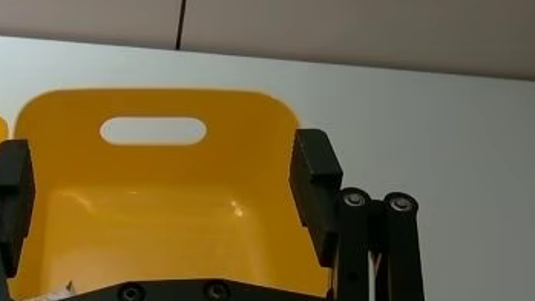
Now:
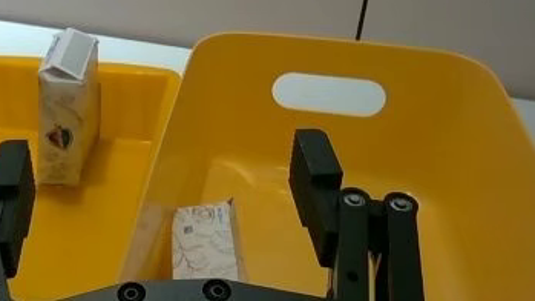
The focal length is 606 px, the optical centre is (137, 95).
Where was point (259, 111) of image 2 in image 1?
[90, 149]
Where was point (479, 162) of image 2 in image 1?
[285, 194]
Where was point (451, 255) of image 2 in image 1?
[265, 266]
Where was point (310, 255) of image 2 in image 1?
hidden
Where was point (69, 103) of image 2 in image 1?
out of view
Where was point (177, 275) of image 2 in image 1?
out of view
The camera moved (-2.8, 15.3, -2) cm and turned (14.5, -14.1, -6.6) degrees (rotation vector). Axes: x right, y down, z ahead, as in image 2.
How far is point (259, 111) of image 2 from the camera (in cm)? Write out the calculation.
Same point in image 1: (90, 149)
Lens distortion: small
Without the rotation = (90, 149) rotated by (-14.5, 14.1, 6.6) degrees = (227, 315)
Shift in y = 315 - 111 = 204 px
Pixels from centre = 315 - 95 = 220 px
Depth = (focal length * move down - pixels from centre * move ahead) / shift = (606 * 15.3 - 220 * (-2)) / 204 = (9271.8 - (-440)) / 204 = 9711.8 / 204 = 47.6 cm
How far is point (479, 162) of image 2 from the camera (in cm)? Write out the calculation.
Same point in image 1: (285, 194)
Lens distortion: small
Without the rotation = (285, 194) rotated by (-14.5, 14.1, 6.6) degrees = (454, 412)
Shift in y = 412 - 162 = 250 px
Pixels from centre = 412 - 95 = 317 px
Depth = (focal length * move down - pixels from centre * move ahead) / shift = (606 * 15.3 - 317 * (-2)) / 250 = (9271.8 - (-634)) / 250 = 9905.8 / 250 = 39.6 cm
